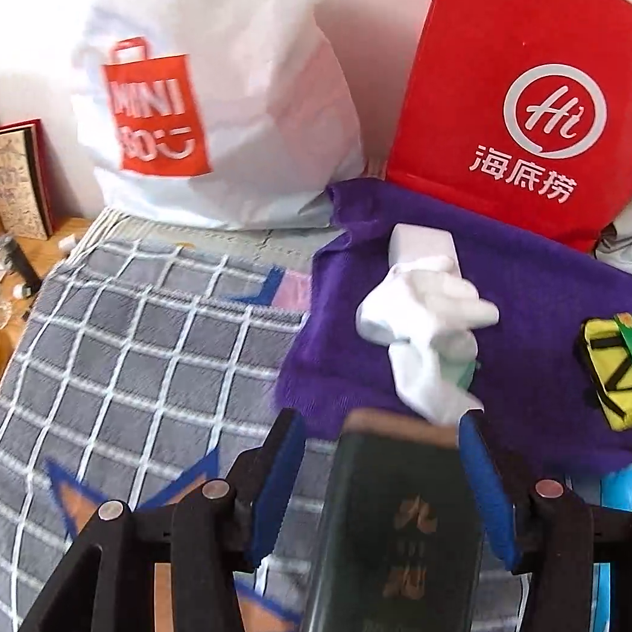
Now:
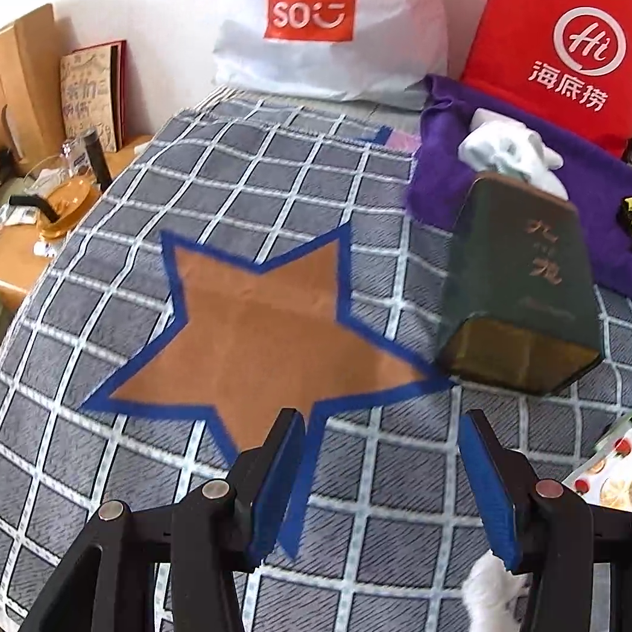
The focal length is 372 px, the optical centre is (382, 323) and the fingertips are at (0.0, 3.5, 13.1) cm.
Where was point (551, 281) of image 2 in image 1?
[411, 595]
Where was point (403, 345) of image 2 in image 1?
[273, 599]
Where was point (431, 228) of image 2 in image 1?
[313, 443]
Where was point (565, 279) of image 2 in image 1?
[428, 585]
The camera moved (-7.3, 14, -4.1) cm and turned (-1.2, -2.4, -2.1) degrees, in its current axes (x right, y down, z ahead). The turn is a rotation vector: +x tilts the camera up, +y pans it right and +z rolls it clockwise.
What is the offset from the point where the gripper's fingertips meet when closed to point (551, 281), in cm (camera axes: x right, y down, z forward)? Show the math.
Same point in image 1: (411, 595)
Lens distortion: too large to triangulate
Depth ~ 17.6 cm
Right of the camera ~ 8.7 cm
Down from the camera ~ -2.2 cm
Offset = (right, down, depth) - fingertips = (8.7, -2.2, 17.6) - (0.0, 3.5, 13.1) = (8.7, -5.7, 4.5) cm
Between the fingers? no
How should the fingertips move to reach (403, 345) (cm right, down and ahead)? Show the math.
Same point in image 1: (273, 599)
Lens distortion: too large to triangulate
Depth ~ 20.9 cm
Right of the camera = (x - centre x) * depth / focal length = (403 - 382) * 20.9 / 372 = 1.2 cm
Down from the camera = (y - centre y) * depth / focal length = (345 - 323) * 20.9 / 372 = 1.2 cm
Offset = (right, down, depth) - fingertips = (1.2, 1.2, 20.9) - (0.0, 3.5, 13.1) = (1.2, -2.3, 7.8) cm
Between the fingers? no
